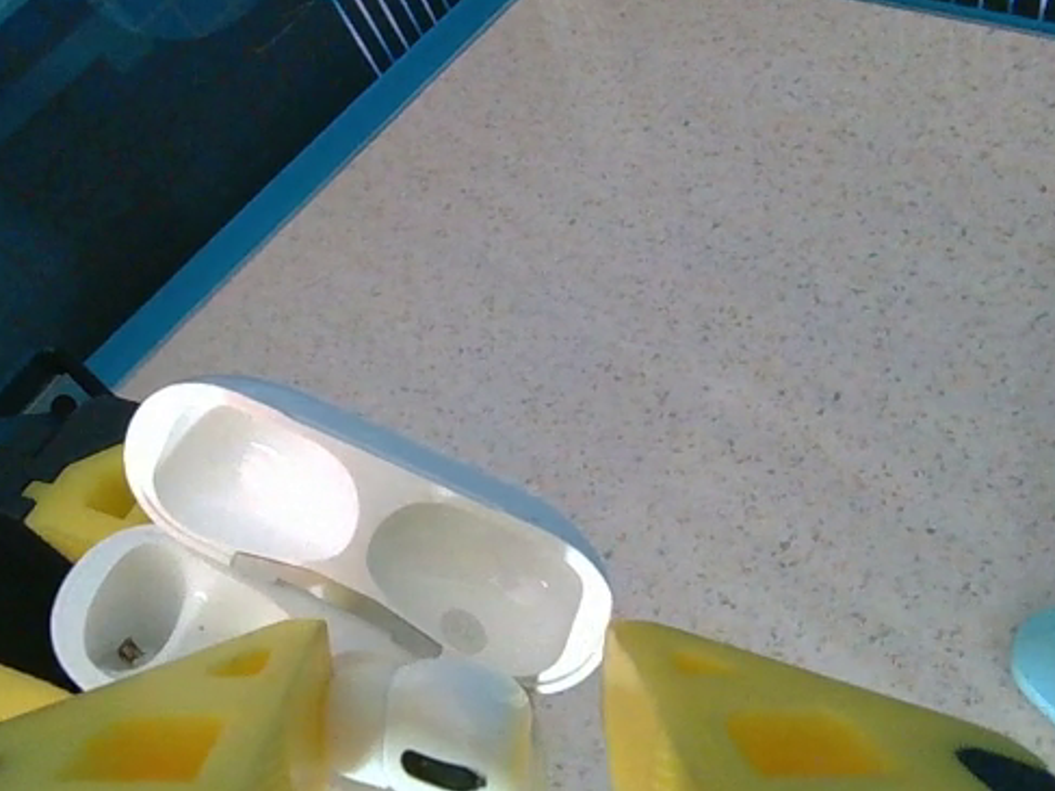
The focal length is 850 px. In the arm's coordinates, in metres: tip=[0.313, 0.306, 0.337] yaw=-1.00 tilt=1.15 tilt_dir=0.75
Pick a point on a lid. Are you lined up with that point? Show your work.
Lid: pixel (343, 514)
Where the gripper would land, going straight down: (466, 664)
Offset right in the image ≈ -0.010 m
Offset up in the image ≈ 0.015 m
Image right, in the arm's axes = (cos(yaw), sin(yaw)) = (cos(-1.00), sin(-1.00)) = (0.540, -0.841)
Image up, in the arm's axes = (-sin(yaw), cos(yaw)) = (0.841, 0.540)
Move = offset right × image right + offset up × image up = -0.010 × (0.540, -0.841) + 0.015 × (0.841, 0.540) = (0.007, 0.017) m
Goal = tip + move = (0.313, 0.306) + (0.007, 0.017) = (0.320, 0.323) m
Length of the move = √(0.007² + 0.017²) = 0.018 m
Lined up (within 0.02 m)? 0.018 < 0.02, so yes
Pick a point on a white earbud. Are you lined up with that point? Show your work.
White earbud: pixel (447, 757)
Where the gripper would land, going straight down: (466, 664)
Offset right in the image ≈ -0.001 m
Offset up in the image ≈ -0.010 m
Image right, in the arm's axes = (cos(yaw), sin(yaw)) = (cos(-1.00), sin(-1.00)) = (0.540, -0.841)
Image up, in the arm's axes = (-sin(yaw), cos(yaw)) = (0.841, 0.540)
Move = offset right × image right + offset up × image up = -0.001 × (0.540, -0.841) + (-0.010) × (0.841, 0.540) = (-0.009, -0.005) m
Goal = tip + move = (0.313, 0.306) + (-0.009, -0.005) = (0.304, 0.301) m
Length of the move = √((-0.009)² + (-0.005)²) = 0.010 m
Lined up (within 0.02 m)? 0.010 < 0.02, so yes
